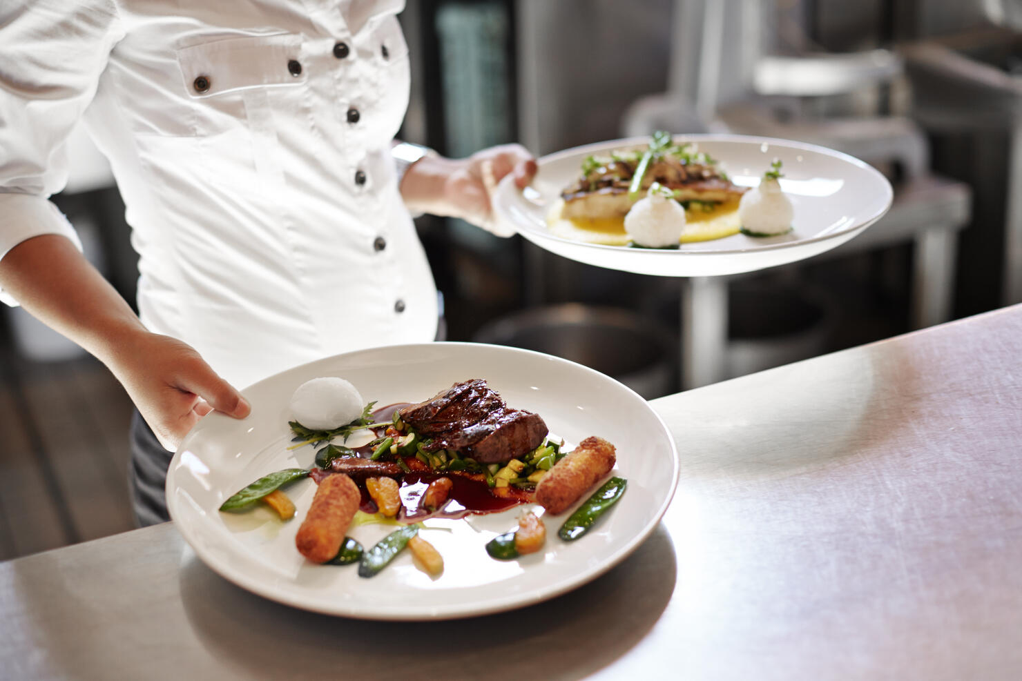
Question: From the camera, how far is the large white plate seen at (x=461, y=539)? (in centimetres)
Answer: 79.1

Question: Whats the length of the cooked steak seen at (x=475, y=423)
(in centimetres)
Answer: 9.1

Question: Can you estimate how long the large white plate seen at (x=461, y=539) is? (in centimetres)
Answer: 29.7

